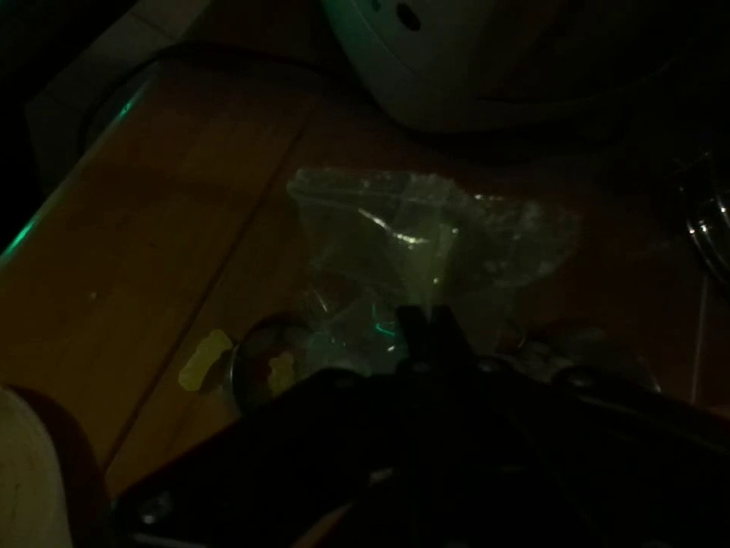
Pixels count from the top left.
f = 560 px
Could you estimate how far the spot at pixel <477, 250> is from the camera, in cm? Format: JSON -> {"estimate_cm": 17.7}
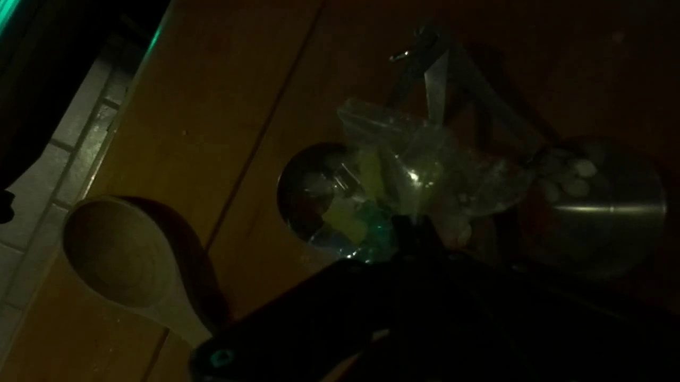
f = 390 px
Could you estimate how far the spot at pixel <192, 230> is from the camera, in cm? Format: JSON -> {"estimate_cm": 24.7}
